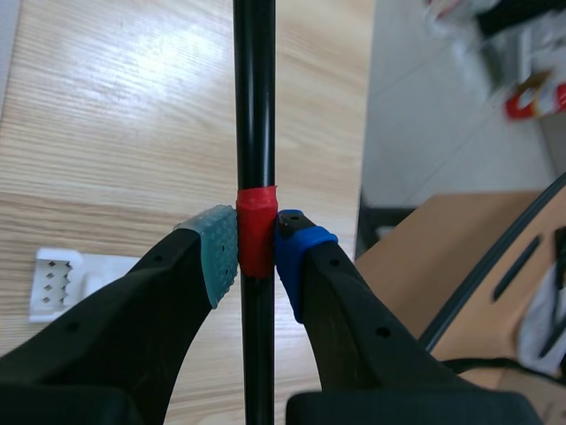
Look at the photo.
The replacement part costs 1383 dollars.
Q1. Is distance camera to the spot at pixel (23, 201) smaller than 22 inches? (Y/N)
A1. Y

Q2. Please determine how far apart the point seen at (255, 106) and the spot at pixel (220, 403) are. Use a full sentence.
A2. Measured in 3D, the distance from the point seen at (255, 106) to the spot at pixel (220, 403) is 11.5 inches.

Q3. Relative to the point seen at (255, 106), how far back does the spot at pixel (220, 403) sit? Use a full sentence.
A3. From the viewpoint, the spot at pixel (220, 403) is farther than the point seen at (255, 106) by approximately 7.9 inches.

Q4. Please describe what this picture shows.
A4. A black gripper with teal and blue fingertips holds a black rod at a red band above a light wooden surface, with a cardboard box and a blurred floor to the right.

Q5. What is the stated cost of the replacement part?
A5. The replacement part costs 1383 dollars.

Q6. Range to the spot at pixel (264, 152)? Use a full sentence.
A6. The spot at pixel (264, 152) sits 4.4 inches from the camera.

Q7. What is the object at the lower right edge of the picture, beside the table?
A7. A brown cardboard box

